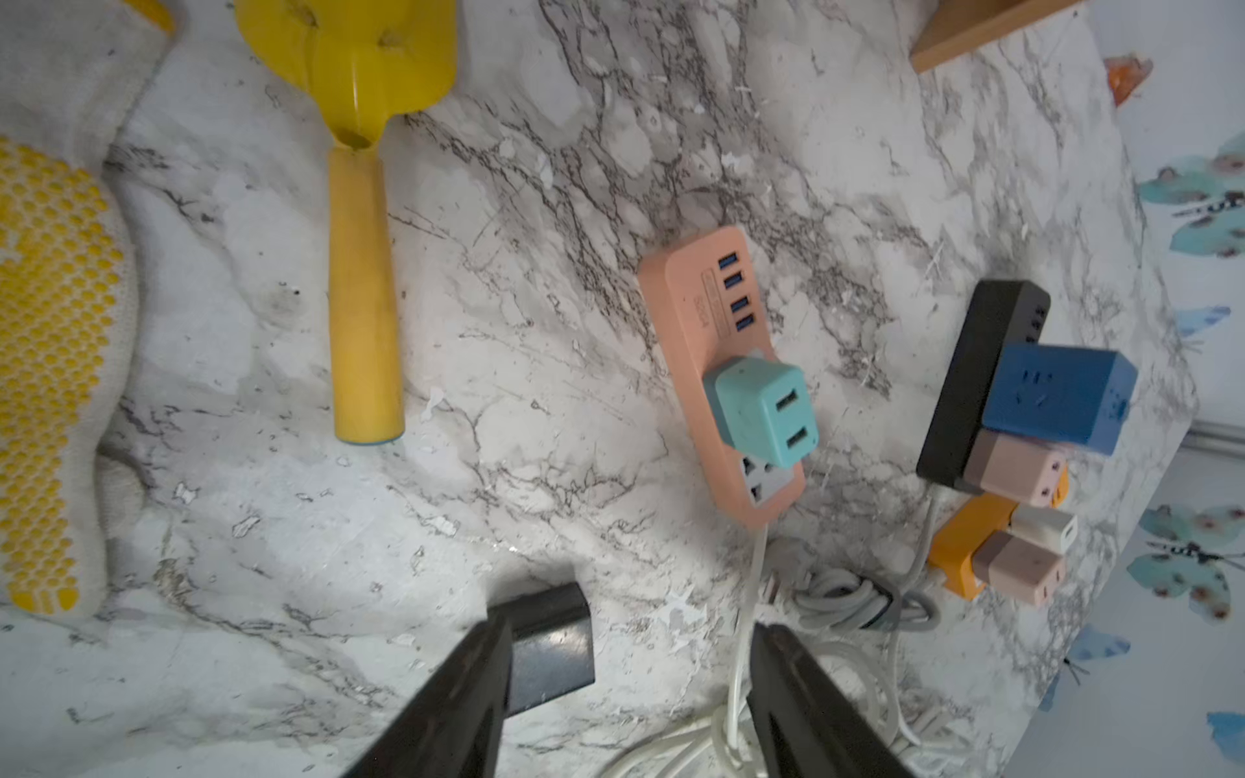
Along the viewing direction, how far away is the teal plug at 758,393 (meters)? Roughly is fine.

The camera is 0.19 m from the teal plug at 758,393.

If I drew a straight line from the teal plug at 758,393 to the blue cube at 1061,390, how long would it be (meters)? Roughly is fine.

0.25 m

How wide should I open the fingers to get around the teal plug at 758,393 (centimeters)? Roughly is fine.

Best guess: 5 cm.

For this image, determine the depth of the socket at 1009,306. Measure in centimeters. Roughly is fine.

The camera is 33 cm from the socket at 1009,306.

